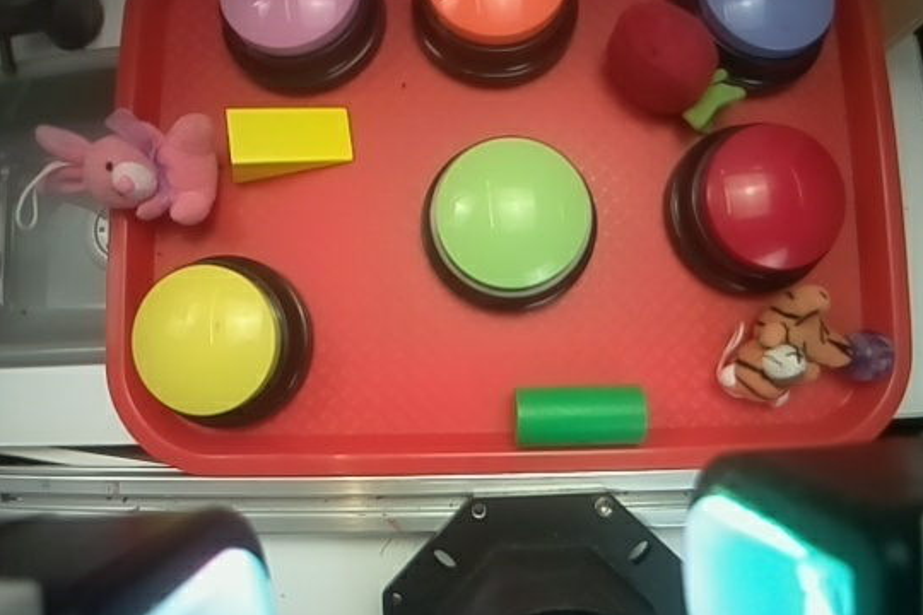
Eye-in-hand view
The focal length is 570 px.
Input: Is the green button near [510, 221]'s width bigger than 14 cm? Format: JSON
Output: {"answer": false}
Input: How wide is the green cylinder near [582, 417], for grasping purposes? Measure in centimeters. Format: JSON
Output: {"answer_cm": 2.8}
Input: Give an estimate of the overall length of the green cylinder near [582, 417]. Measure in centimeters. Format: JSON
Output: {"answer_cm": 6.2}
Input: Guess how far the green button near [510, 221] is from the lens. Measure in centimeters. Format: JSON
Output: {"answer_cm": 26.0}
